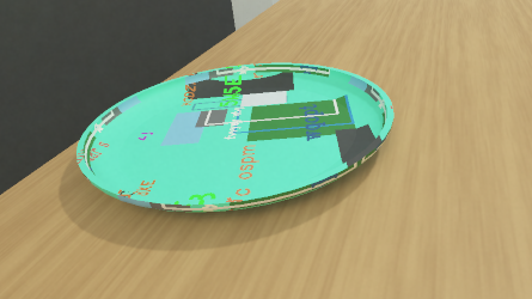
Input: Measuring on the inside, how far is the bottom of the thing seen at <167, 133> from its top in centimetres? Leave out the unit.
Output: 1.3
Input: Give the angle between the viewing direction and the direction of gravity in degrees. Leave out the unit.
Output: 61
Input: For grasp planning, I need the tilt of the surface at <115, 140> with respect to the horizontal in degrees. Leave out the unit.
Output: 21
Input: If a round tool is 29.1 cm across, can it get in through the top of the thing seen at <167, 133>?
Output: No
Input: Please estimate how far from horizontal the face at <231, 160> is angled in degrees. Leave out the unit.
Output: 0
